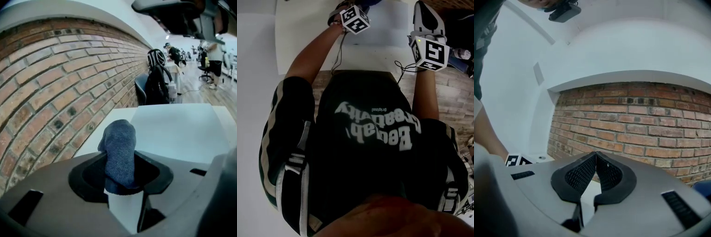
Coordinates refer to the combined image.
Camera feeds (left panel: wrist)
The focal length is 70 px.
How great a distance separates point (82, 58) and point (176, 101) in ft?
2.748

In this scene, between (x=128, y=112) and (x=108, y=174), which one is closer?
(x=108, y=174)

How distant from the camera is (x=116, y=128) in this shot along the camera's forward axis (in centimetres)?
9.7

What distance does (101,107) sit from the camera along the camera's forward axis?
0.396 metres

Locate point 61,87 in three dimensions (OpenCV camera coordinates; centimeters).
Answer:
(-23.3, -12.8, 22.7)

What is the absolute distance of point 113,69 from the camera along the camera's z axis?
460 millimetres

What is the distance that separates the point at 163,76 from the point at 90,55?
623 mm

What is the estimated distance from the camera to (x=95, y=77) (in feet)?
1.152

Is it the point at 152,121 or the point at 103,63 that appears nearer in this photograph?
the point at 152,121

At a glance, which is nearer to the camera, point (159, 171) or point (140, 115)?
point (159, 171)

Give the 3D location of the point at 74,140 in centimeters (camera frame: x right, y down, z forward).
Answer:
(-19.8, 9.9, 27.7)

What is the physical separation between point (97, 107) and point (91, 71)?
8.02 inches

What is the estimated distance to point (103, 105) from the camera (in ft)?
1.326

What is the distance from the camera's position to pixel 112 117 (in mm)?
394

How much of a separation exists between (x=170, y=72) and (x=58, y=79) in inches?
70.53

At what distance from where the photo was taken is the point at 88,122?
33.5cm

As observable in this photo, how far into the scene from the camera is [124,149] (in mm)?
83
